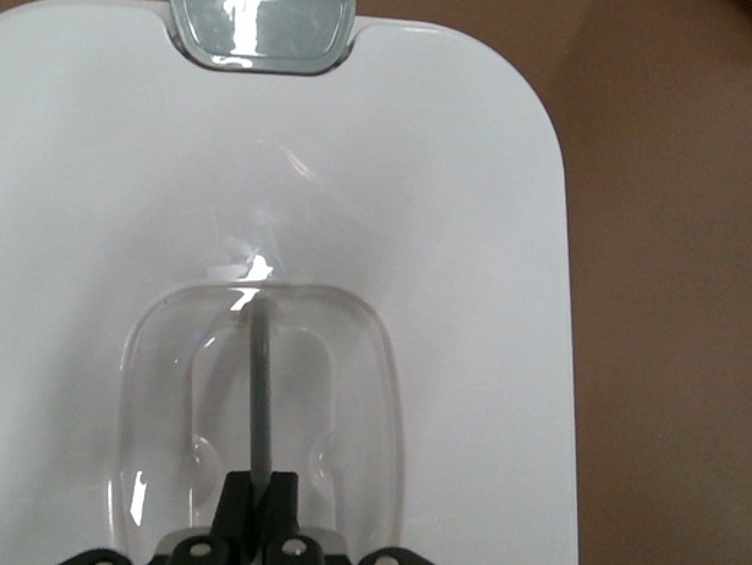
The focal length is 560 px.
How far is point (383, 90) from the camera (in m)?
0.203
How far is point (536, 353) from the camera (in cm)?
20.3
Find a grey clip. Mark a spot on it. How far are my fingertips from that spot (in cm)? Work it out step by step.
Where the fingertips would meet: at (259, 505), depth ≈ 16.4 cm
Grey clip: at (234, 28), depth ≈ 19.2 cm
Ahead = object depth - fingertip depth = 19.2 - 16.4 = 2.8 cm
Right of the fingertips ≈ -1.0 cm
Down from the fingertips ≈ -15.4 cm
Total distance = √(ahead² + right² + down²) = √(2.8² + (-1.0)² + (-15.4)²) = 15.7 cm
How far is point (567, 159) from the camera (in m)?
0.358
